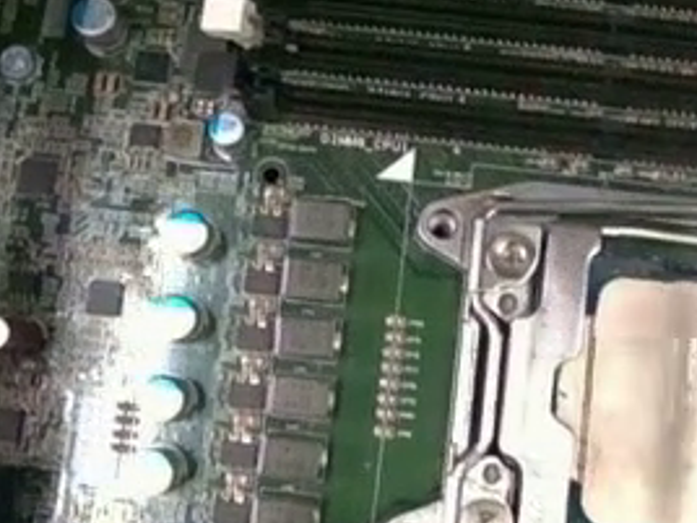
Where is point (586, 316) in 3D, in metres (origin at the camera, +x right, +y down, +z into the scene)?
(0.042, 0.010, 0.181)

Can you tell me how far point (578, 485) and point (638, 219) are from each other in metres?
0.049

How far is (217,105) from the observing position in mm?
194

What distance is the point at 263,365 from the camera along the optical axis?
7.39 inches

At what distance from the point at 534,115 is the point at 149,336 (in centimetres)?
8.2

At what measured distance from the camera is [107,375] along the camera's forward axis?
190mm

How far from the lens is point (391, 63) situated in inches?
7.63

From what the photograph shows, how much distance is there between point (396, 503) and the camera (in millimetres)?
184

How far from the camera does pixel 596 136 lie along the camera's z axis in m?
0.190

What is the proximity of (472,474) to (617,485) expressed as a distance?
0.025 m

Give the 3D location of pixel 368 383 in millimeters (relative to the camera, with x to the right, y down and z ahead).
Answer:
(4, 22, 187)

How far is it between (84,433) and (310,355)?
0.044 meters

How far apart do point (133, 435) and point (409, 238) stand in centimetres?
6.1

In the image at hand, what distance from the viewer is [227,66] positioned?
17.8cm

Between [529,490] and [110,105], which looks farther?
[110,105]

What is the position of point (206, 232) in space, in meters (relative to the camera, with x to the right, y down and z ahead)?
(-0.025, -0.005, 0.184)

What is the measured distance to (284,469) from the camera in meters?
0.180

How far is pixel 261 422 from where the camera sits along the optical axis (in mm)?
186

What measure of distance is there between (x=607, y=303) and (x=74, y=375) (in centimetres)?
9.7
